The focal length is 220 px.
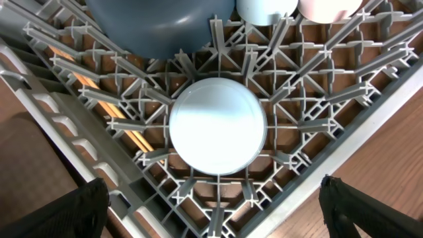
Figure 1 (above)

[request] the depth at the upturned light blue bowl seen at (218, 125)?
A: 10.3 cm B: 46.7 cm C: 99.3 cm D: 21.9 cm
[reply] D: 21.9 cm
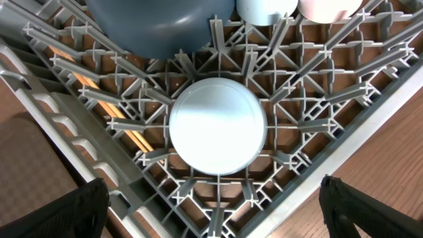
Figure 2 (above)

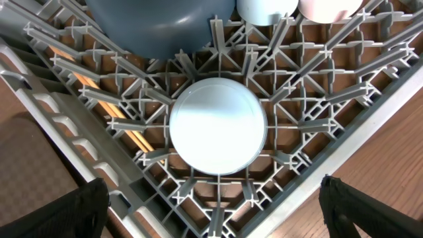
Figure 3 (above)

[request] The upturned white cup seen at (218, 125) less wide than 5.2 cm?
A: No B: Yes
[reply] A: No
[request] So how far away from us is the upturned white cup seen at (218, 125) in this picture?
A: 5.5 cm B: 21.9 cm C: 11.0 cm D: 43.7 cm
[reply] B: 21.9 cm
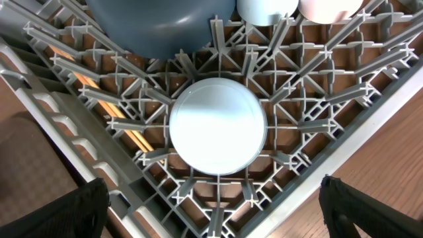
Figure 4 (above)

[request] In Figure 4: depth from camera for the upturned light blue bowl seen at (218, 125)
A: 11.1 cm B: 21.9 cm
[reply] B: 21.9 cm
